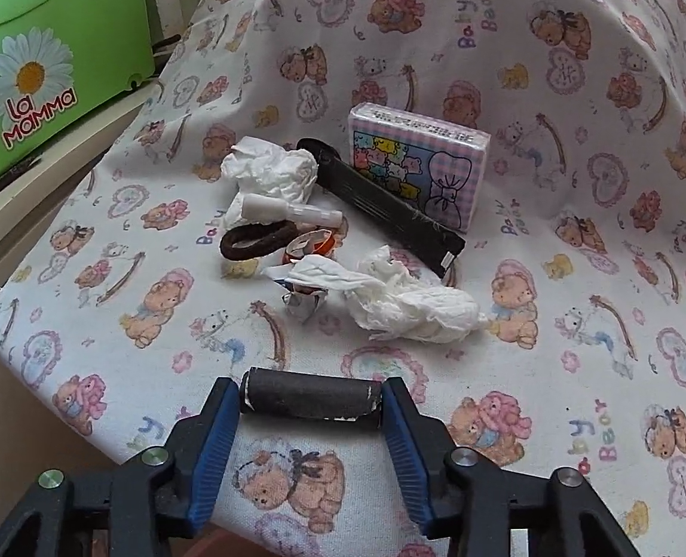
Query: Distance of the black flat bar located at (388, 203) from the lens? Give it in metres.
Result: 0.182 metres
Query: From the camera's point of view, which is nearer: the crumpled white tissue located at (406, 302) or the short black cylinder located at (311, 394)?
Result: the short black cylinder
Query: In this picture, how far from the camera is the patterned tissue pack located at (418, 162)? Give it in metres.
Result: 0.174 metres
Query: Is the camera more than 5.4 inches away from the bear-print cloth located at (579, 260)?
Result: yes
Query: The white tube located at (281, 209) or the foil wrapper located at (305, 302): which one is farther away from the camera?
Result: the white tube
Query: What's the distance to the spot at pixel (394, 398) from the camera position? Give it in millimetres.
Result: 109 millimetres
